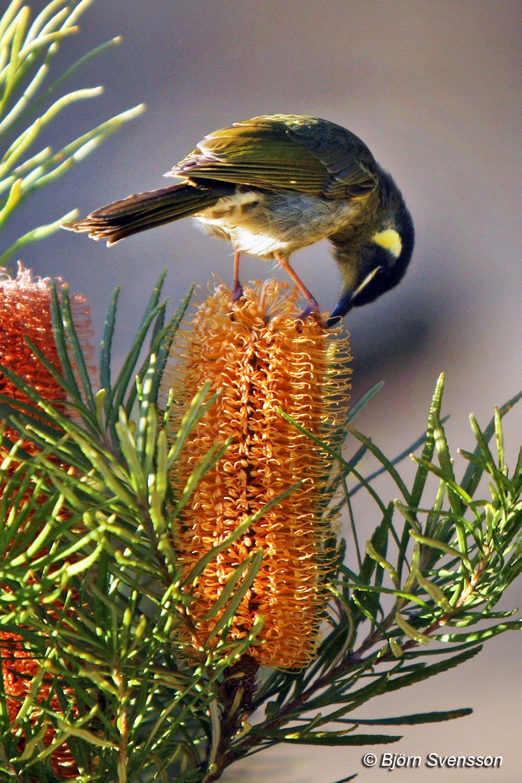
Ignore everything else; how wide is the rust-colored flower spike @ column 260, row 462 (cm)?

6 cm

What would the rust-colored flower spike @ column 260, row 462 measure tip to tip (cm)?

15 cm

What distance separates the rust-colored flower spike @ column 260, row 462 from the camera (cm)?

46 cm

